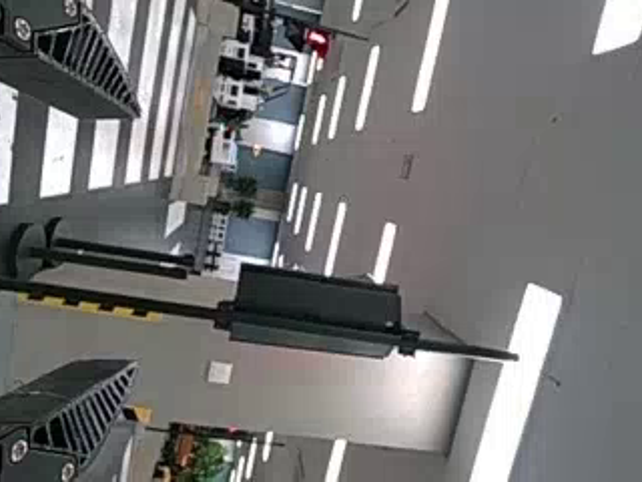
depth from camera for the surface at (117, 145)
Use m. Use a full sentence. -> The estimated depth of the surface at (117, 145) from the camera is 3.29 m.
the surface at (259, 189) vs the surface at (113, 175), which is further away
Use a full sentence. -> As for the surface at (259, 189) and the surface at (113, 175), the farther away is the surface at (259, 189).
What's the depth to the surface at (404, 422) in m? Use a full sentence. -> The distance from the camera to the surface at (404, 422) is 2.60 m.
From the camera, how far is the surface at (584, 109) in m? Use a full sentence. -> The range from the camera to the surface at (584, 109) is 2.13 m.
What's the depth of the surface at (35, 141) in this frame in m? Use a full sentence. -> Looking through the camera, the surface at (35, 141) is about 2.08 m away.
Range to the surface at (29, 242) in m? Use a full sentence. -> The distance from the camera to the surface at (29, 242) is 2.15 m.
